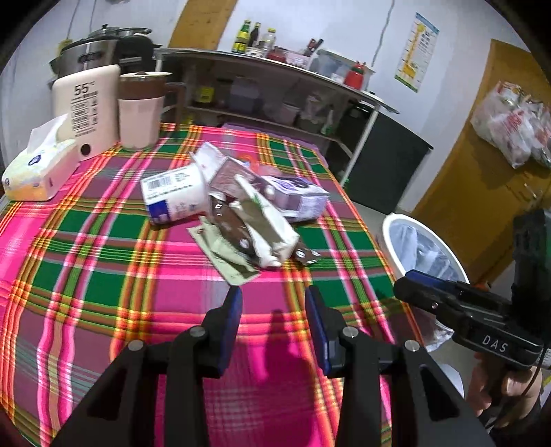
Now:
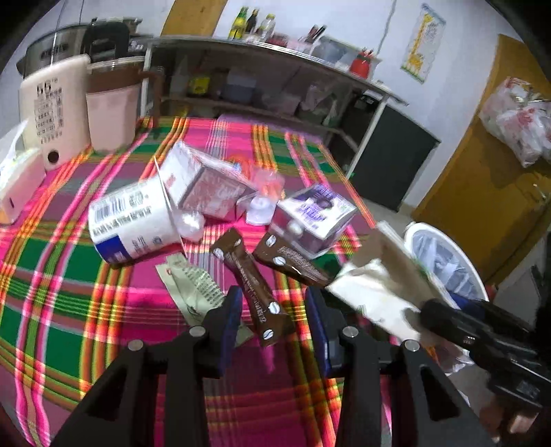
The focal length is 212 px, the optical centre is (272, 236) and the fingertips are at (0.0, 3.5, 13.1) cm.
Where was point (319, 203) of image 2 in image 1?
[295, 184]
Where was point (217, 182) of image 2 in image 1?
[236, 170]
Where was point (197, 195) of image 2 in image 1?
[222, 178]
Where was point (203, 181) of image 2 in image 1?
[227, 168]
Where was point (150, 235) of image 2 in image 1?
[189, 202]
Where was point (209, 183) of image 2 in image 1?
[230, 170]
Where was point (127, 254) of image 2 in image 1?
[169, 216]
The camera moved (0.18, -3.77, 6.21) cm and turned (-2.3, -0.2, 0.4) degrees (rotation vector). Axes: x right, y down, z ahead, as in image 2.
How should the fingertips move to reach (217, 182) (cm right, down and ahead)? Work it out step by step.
Match in image 1: (236, 170)
Lens distortion: too large to triangulate
Estimated depth ≈ 14.4 cm
Right of the camera ≈ -3.9 cm
Down from the camera ≈ -3.9 cm
Offset = (right, down, depth) − fingertips = (-3.9, -3.9, 14.4) − (0.0, 3.5, 13.1) = (-3.9, -7.4, 1.3) cm
Is that point where the fingertips would close? no
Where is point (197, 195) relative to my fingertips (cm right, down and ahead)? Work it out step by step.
Match in image 1: (222, 178)
Lens distortion: small
With the camera's turn undone = (222, 178) rotated by (2.3, 0.2, -0.4) degrees = (222, 169)
Disparity in y = 169 − 195 = -26 px
Pixels from centre = 169 − 236 = -67 px
Depth = (focal length × move down − pixels from centre × move ahead) / disparity = (212 × (-3.77) − (-67) × 6.21) / (-26) = (-799.24 − (-416.07)) / (-26) = -383.17 / (-26) = 14.7 cm
Right of the camera ≈ -5.5 cm
Down from the camera ≈ -3.0 cm
Offset = (right, down, depth) − fingertips = (-5.5, -3.0, 14.7) − (0.0, 3.5, 13.1) = (-5.5, -6.5, 1.6) cm
Is that point where the fingertips would close? no
